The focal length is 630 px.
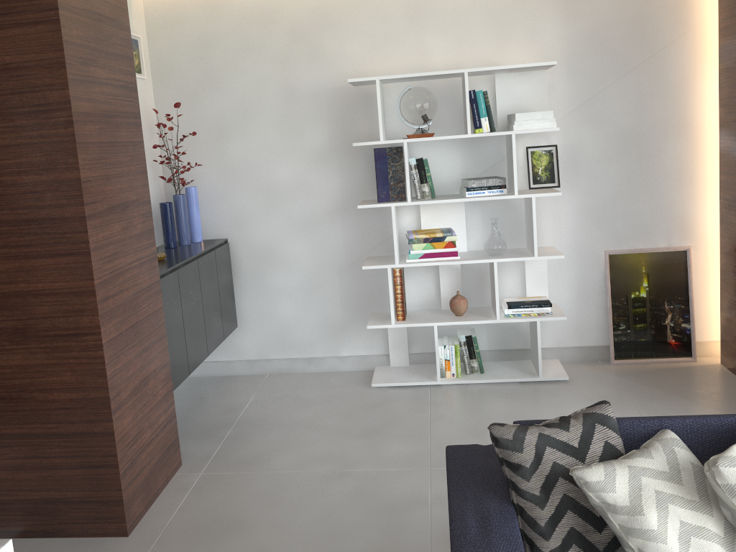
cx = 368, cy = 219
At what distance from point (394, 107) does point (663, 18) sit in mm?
1630

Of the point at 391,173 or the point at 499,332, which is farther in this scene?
the point at 499,332

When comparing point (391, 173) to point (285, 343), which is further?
point (285, 343)

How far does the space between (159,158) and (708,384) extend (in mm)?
3487

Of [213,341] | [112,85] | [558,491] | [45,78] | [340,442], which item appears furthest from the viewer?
[213,341]

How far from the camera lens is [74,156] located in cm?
231

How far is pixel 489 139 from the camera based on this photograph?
3842 mm

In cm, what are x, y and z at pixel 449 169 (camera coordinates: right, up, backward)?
(50, 30, -389)

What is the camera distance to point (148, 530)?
2528 millimetres

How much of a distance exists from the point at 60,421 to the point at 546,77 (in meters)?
3.04

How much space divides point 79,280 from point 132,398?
56 cm

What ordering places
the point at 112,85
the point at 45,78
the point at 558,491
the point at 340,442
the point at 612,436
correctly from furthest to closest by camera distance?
the point at 340,442
the point at 112,85
the point at 45,78
the point at 612,436
the point at 558,491

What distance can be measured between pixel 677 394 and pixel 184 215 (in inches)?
117

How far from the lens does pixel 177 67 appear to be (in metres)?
3.96

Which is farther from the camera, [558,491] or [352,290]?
[352,290]

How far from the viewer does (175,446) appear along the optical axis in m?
2.97

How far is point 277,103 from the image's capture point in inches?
155

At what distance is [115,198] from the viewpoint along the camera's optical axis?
2.56m

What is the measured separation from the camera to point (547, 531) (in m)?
1.60

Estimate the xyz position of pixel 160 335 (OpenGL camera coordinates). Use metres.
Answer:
(-0.95, -0.53, -2.89)

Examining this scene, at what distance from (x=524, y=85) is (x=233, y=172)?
1864mm

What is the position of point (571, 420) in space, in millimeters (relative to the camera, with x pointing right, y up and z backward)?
(562, -556, -1751)

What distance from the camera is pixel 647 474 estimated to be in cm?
160
